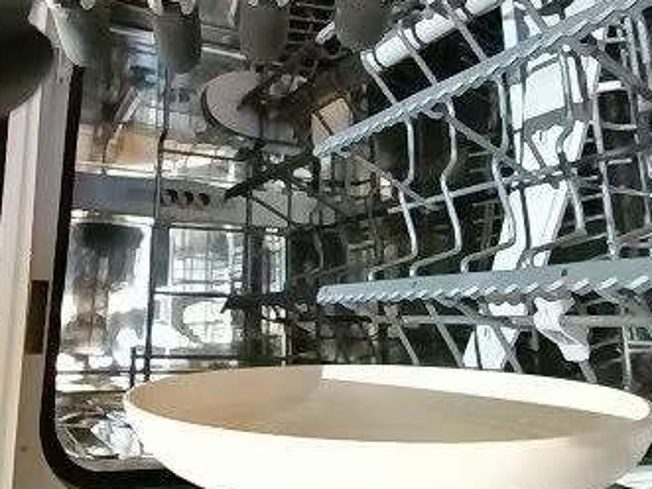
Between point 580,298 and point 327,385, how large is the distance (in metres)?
0.116

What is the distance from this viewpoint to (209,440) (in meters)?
0.165

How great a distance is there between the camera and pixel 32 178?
0.866 feet

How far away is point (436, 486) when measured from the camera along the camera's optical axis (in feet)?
0.535

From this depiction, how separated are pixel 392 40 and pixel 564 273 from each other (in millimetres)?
216

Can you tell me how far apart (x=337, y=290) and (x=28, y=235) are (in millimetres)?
157

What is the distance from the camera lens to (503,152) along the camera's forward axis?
334 millimetres

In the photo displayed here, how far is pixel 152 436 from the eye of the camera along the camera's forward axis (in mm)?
186

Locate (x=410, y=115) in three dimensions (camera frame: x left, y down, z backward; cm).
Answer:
(-3.6, -5.7, -29.4)

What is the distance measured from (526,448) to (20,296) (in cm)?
19.5

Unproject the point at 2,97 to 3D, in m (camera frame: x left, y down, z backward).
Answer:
(0.030, -0.014, -0.054)

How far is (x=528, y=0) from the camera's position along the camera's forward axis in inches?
11.99

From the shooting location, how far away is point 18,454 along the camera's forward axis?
0.244 m

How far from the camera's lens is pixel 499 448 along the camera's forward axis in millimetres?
163
